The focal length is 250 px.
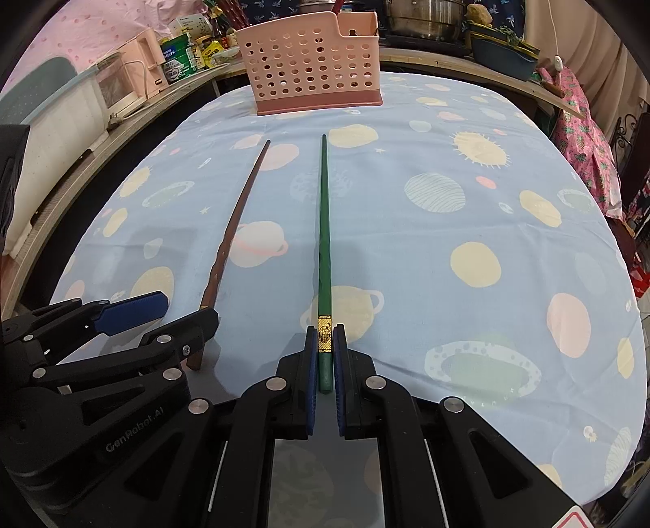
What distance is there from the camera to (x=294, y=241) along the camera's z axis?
16.6 centimetres

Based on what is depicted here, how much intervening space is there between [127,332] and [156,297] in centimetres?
4.8

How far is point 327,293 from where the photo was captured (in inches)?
5.45

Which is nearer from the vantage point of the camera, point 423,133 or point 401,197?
point 401,197

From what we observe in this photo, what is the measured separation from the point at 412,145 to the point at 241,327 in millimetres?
221

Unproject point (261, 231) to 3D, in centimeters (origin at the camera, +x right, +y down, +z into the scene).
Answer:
(-4.7, -3.0, 17.6)

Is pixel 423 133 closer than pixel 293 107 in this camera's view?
Yes

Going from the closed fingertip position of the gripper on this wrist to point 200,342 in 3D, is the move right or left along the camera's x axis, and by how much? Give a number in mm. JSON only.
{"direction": "left", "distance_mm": 66}

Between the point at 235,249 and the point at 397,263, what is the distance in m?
0.110

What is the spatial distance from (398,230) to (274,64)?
0.286 m

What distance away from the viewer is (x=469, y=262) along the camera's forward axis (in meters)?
0.140

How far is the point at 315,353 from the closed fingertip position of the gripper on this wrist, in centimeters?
2.8

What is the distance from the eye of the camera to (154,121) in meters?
0.416

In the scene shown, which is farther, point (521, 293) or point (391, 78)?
point (391, 78)

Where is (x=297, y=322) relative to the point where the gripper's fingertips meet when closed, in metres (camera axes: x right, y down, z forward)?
(-0.017, -0.009, 0.006)

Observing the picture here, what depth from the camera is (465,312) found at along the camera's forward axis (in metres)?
0.124

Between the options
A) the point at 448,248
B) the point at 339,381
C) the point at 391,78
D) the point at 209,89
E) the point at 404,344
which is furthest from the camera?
the point at 209,89

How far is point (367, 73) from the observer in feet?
0.827

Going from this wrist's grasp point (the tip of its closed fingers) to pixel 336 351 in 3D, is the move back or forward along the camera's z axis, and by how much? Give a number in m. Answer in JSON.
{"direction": "back", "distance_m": 0.029}

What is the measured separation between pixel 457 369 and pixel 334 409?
2.54 inches

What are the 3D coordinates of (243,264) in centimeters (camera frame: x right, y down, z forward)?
(-5.6, -0.6, 16.2)

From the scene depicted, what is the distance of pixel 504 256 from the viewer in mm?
138

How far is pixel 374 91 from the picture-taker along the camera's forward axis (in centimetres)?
27.2

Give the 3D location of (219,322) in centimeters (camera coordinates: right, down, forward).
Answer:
(-6.4, 3.0, 14.0)

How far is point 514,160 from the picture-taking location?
0.638 ft

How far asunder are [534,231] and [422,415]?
171 millimetres

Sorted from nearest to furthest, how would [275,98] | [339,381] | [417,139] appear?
[339,381], [417,139], [275,98]
